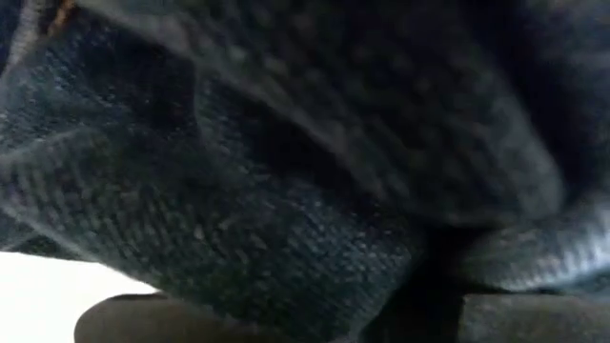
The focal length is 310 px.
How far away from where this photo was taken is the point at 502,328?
3.7 centimetres

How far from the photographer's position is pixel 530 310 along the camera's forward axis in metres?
0.035

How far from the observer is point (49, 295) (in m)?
0.196

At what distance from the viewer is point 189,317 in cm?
3.5

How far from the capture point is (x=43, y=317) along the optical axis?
0.197m

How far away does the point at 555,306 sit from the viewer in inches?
1.36

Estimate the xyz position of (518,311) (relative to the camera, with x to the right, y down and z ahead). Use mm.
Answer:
(24, 16, 35)

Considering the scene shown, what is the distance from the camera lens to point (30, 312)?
0.624ft

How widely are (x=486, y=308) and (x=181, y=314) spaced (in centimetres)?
3.5

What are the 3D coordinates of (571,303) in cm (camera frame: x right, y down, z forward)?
(3.0, 1.4, 3.4)

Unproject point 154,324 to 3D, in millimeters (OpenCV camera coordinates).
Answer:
(-19, 18, 37)

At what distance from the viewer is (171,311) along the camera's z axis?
0.035 metres

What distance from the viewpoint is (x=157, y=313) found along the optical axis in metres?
0.035
